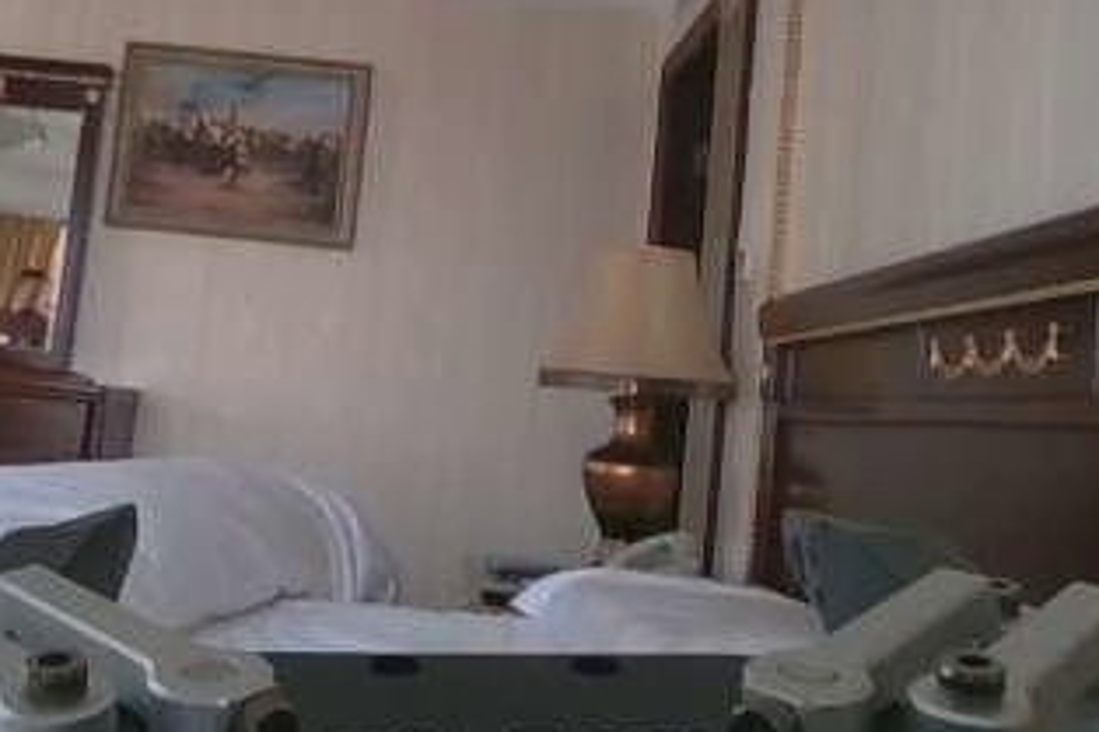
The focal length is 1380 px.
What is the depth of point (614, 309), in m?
2.979
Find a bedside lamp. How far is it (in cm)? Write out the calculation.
Pixel: (642, 341)
Edge pixels: (597, 257), (674, 504)
Apparent span = sqrt((674 - 597)**2 + (504 - 257)**2) = 259 px
True span ~ 56.0 cm
Distance from the camera = focal length * true span / apparent span = 1380 * 56.0 / 259 = 298.4 cm
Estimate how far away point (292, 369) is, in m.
4.302
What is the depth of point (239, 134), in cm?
439.9
